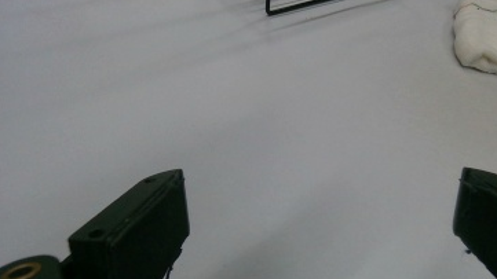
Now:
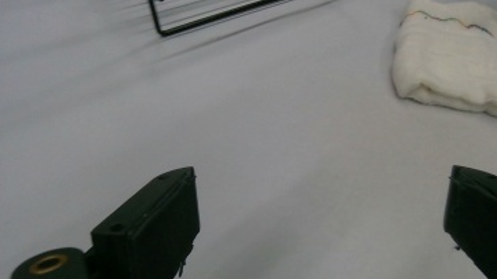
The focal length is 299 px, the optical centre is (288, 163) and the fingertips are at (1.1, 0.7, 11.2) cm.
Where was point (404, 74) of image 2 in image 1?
[467, 47]
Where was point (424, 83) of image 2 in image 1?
[486, 53]
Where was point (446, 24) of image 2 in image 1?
[496, 14]
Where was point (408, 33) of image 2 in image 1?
[465, 19]
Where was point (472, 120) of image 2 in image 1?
out of view
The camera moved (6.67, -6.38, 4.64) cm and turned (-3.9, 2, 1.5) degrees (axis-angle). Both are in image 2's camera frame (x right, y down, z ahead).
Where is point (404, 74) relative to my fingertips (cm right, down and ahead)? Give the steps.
Match in image 1: (467, 47)
Lens distortion: small
Corrected for the turn = (467, 47) rotated by (3.9, -2, -1.5) degrees = (455, 21)
Disparity in y = 21 - 74 = -53 px
Pixels from centre = 21 - 163 = -142 px
Depth = (focal length * move down - pixels from centre * move ahead) / disparity = (299 * (-6.38) - (-142) * 4.64) / (-53) = (-1907.62 - (-658.88)) / (-53) = -1248.74 / (-53) = 23.6 cm
Right of the camera = (x - centre x) * depth / focal length = (404 - 288) * 23.6 / 299 = 9.2 cm
Down from the camera = (y - centre y) * depth / focal length = (74 - 163) * 23.6 / 299 = -7.0 cm
From the fingertips = (right, down, depth) - fingertips = (9.2, -7.0, 23.6) - (1.1, 0.7, 11.2) = (8.1, -7.7, 12.4) cm
Between the fingers? no
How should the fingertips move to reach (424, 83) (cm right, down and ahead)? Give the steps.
Match in image 1: (486, 53)
Lens distortion: small
Corrected for the turn = (486, 53) rotated by (3.9, -2, -1.5) degrees = (473, 27)
Disparity in y = 27 - 83 = -56 px
Pixels from centre = 27 - 163 = -136 px
Depth = (focal length * move down - pixels from centre * move ahead) / disparity = (299 * (-6.38) - (-136) * 4.64) / (-56) = (-1907.62 - (-631.04)) / (-56) = -1276.58 / (-56) = 22.8 cm
Right of the camera = (x - centre x) * depth / focal length = (424 - 288) * 22.8 / 299 = 10.4 cm
Down from the camera = (y - centre y) * depth / focal length = (83 - 163) * 22.8 / 299 = -6.1 cm
From the fingertips = (right, down, depth) - fingertips = (10.4, -6.1, 22.8) - (1.1, 0.7, 11.2) = (9.3, -6.8, 11.6) cm
Between the fingers? no
